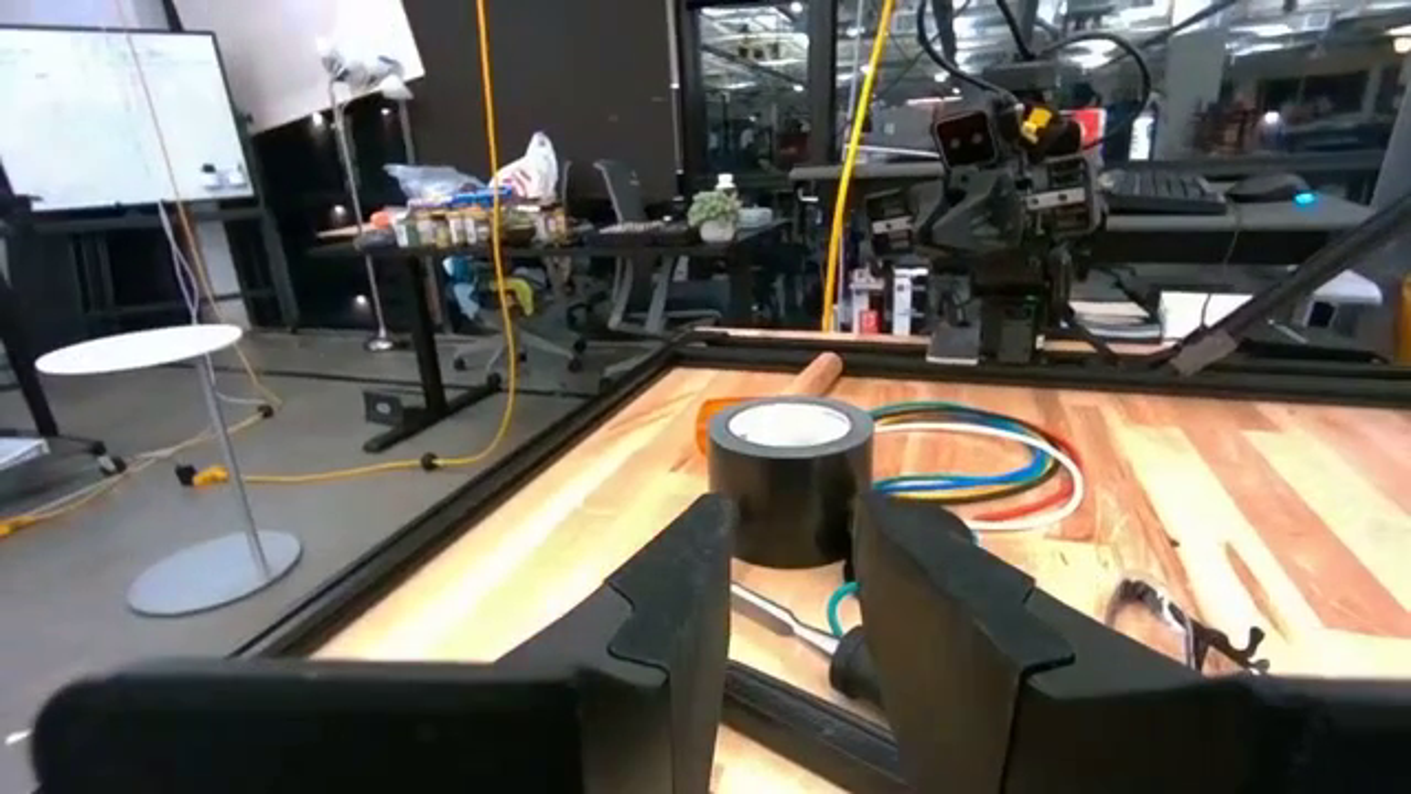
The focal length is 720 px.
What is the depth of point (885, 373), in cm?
75.3
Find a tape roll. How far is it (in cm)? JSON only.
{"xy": [805, 466], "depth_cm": 40.3}
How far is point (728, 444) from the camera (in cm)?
42.4
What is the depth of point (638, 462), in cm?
58.3
